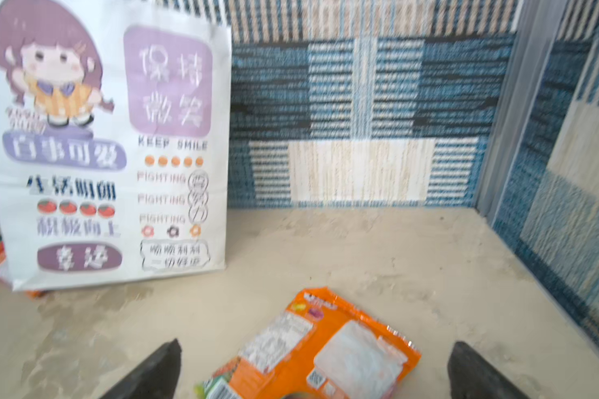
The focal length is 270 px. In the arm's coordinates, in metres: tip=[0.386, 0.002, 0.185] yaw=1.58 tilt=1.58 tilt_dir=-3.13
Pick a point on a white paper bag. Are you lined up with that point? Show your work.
White paper bag: at (98, 134)
Spot straight below the gripper: below the image
Gap right in the image ~ -0.193 m
Gap up in the image ~ 0.190 m
Image right, in the arm's axes = (cos(yaw), sin(yaw)) = (cos(1.58), sin(1.58)) = (-0.009, 1.000)
Image up, in the arm's axes = (-sin(yaw), cos(yaw)) = (-1.000, -0.009)
Move = gap right * image right + gap up * image up = -0.193 * (-0.009, 1.000) + 0.190 * (-1.000, -0.009) = (-0.188, -0.195) m
Target = tip + move = (0.386, 0.002) + (-0.188, -0.195) = (0.198, -0.193) m
Length of the move = sqrt((-0.188)**2 + (-0.195)**2) = 0.271 m
Lined up (within 0.02 m)? 0.271 >= 0.02, so no
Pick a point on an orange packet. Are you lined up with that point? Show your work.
Orange packet: at (317, 378)
Spot straight below the gripper: below the image
Gap right in the image ~ 0.002 m
Gap up in the image ~ 0.072 m
Image right, in the arm's axes = (cos(yaw), sin(yaw)) = (cos(1.58), sin(1.58)) = (-0.009, 1.000)
Image up, in the arm's axes = (-sin(yaw), cos(yaw)) = (-1.000, -0.009)
Move = gap right * image right + gap up * image up = 0.002 * (-0.009, 1.000) + 0.072 * (-1.000, -0.009) = (-0.072, 0.001) m
Target = tip + move = (0.386, 0.002) + (-0.072, 0.001) = (0.314, 0.003) m
Length of the move = sqrt((-0.072)**2 + 0.001**2) = 0.072 m
Lined up (within 0.02 m)? 0.072 >= 0.02, so no
